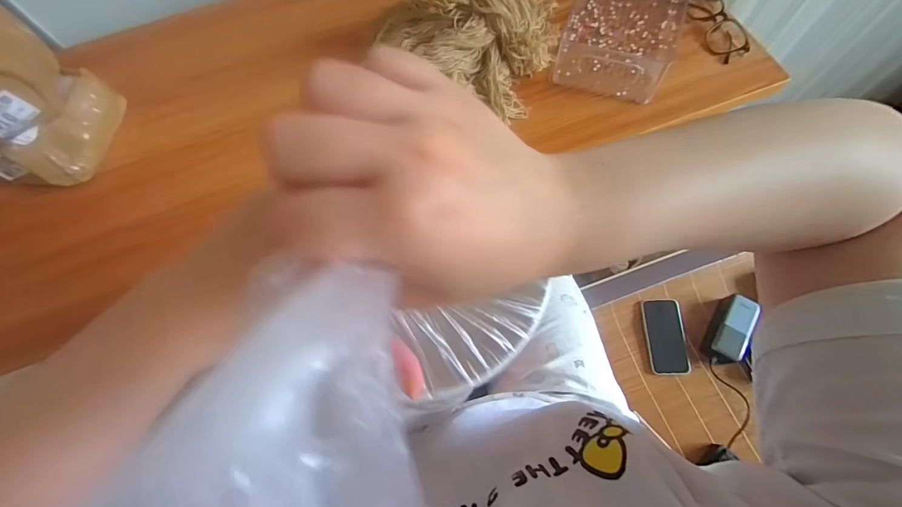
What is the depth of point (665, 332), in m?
0.770
